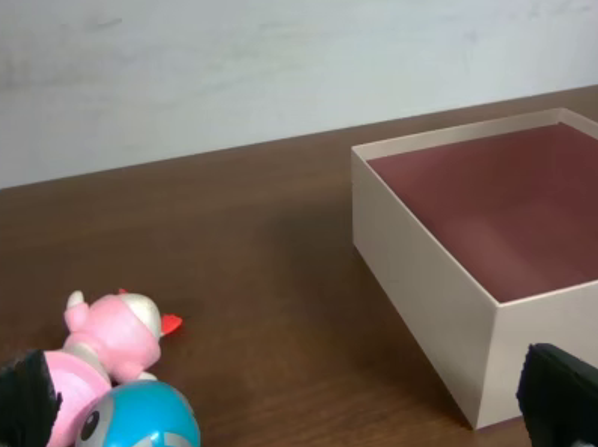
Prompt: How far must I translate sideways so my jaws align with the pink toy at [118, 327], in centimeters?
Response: left: 10.8cm

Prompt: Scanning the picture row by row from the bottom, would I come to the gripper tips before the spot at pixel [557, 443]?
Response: no

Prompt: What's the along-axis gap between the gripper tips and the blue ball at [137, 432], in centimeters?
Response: ~8.1cm

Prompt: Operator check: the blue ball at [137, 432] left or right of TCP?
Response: left

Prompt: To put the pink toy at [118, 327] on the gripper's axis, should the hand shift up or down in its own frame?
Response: down

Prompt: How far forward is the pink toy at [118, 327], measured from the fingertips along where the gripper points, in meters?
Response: ~0.167m

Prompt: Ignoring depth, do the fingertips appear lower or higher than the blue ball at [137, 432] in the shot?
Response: higher

